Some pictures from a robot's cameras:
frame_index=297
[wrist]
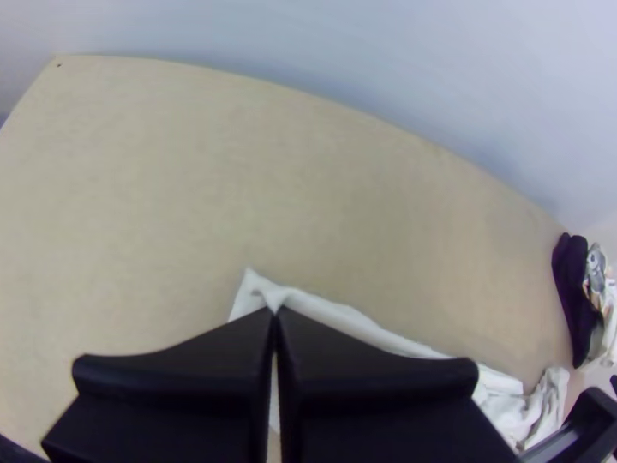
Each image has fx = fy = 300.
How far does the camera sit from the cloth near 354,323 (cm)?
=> 26.8
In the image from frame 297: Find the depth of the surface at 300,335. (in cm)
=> 6.9
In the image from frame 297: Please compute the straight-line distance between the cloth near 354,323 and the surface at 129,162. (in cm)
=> 26.9
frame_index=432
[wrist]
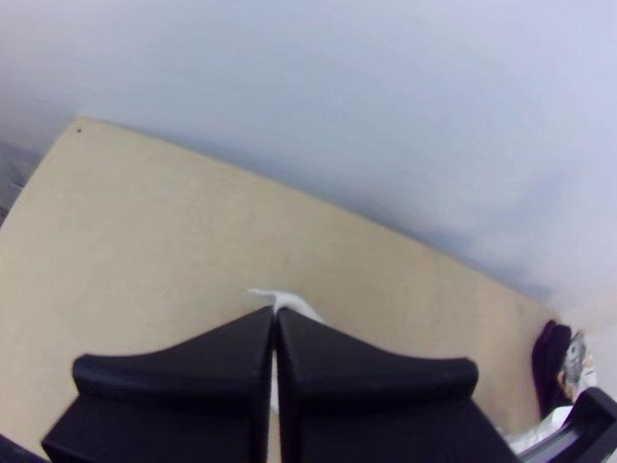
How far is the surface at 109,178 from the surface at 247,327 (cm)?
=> 33.5
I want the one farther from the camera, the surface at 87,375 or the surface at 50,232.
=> surface at 50,232
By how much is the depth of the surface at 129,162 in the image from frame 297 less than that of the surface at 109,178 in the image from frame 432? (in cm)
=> 5.7
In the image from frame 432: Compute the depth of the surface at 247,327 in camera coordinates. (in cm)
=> 7.6
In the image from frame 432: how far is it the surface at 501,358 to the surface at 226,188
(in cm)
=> 56.1
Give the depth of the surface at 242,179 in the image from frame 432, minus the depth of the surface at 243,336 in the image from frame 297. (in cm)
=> 30.8
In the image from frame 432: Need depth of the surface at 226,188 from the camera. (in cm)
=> 36.0
